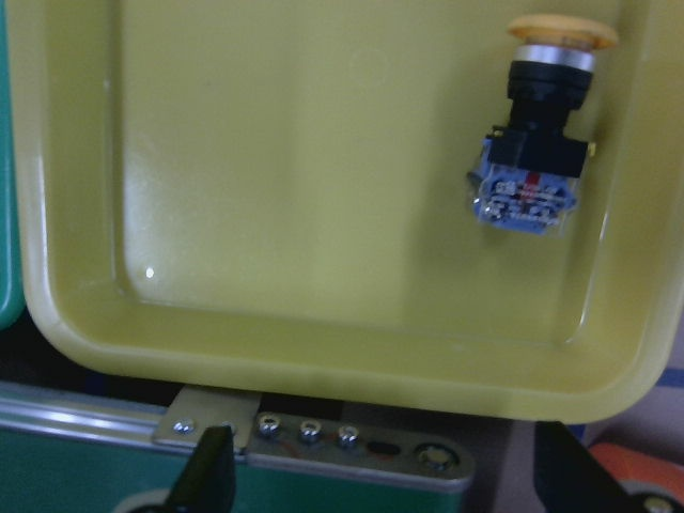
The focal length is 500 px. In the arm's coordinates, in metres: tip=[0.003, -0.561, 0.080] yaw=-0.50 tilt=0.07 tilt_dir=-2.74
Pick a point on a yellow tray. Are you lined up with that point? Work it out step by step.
Yellow tray: pixel (246, 216)
Where the gripper would land: (378, 384)
Offset right in the image ≈ -0.059 m
Offset up in the image ≈ 0.065 m
Image right, in the arm's axes = (cos(yaw), sin(yaw)) = (cos(-0.50), sin(-0.50)) = (0.878, -0.479)
Image up, in the arm's axes = (-sin(yaw), cos(yaw)) = (0.479, 0.878)
Move = offset right · image right + offset up · image up = -0.059 · (0.878, -0.479) + 0.065 · (0.479, 0.878) = (-0.021, 0.085) m
New position = tip + move = (0.003, -0.561) + (-0.021, 0.085) = (-0.018, -0.476) m
Length of the move = √((-0.021)² + 0.085²) = 0.088 m
Lined up (within 0.02 m)? 0.088 ≥ 0.02, so no
